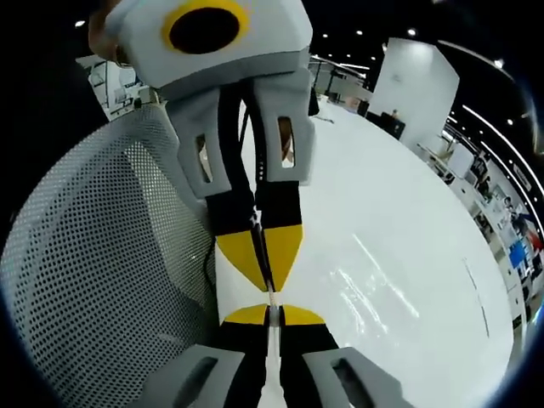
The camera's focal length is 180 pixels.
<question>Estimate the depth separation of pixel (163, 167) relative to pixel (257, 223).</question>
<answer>Approx. 6.7 cm.</answer>
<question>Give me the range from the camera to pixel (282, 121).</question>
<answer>Approx. 8.0 cm.</answer>
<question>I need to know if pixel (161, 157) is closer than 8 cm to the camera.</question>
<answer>No.</answer>
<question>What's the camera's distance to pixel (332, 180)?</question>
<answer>Approx. 35.1 cm.</answer>
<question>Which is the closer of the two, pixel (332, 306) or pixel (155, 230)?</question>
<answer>Pixel (155, 230).</answer>
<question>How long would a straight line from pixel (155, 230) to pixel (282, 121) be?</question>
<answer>Approx. 14.6 cm.</answer>
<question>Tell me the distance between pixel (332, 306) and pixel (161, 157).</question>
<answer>Approx. 25.1 cm.</answer>
